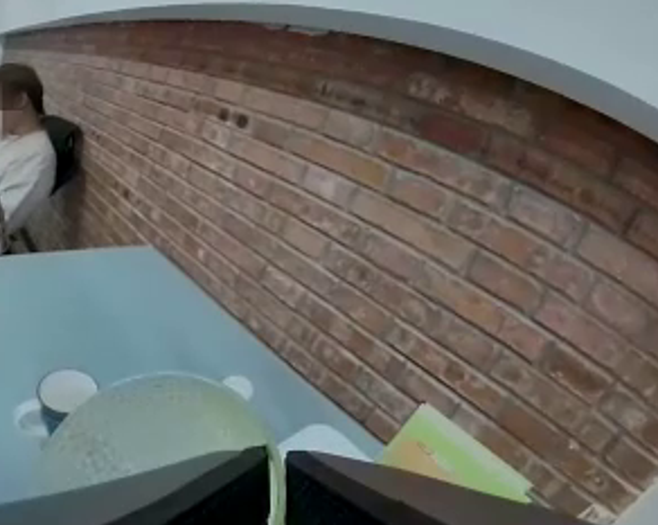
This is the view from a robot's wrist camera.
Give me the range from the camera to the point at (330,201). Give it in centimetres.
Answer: 65.3
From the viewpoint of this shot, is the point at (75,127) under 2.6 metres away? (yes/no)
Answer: yes
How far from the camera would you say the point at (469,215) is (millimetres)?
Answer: 533
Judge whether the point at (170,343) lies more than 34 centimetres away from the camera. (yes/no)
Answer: yes
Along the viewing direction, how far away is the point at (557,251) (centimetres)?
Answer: 47.1
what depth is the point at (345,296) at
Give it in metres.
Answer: 0.648
